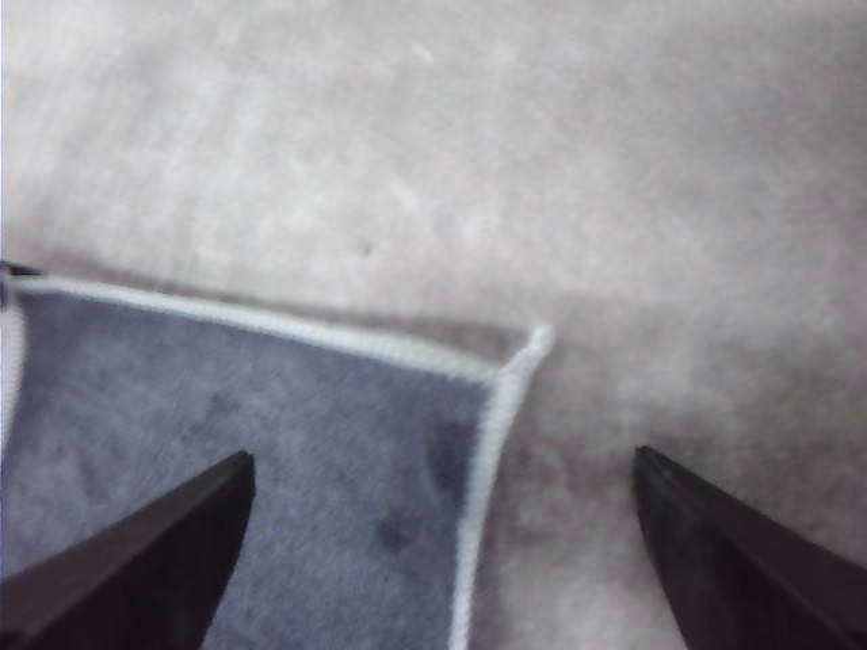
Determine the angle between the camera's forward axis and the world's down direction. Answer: 37 deg
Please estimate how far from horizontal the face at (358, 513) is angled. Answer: 1 deg
